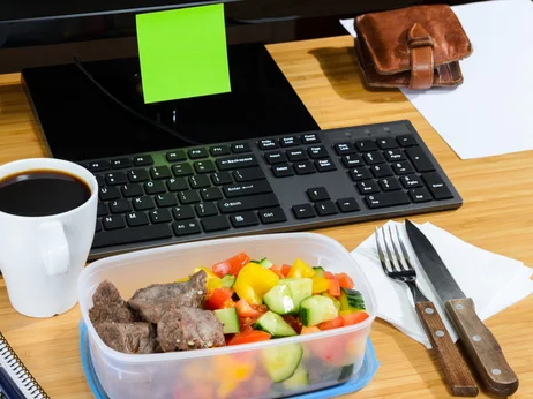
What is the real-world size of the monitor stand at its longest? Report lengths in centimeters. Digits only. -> 23.9
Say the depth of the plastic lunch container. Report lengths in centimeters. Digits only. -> 104.0
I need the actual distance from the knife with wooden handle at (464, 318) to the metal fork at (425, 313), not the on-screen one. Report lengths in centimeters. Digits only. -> 3.0
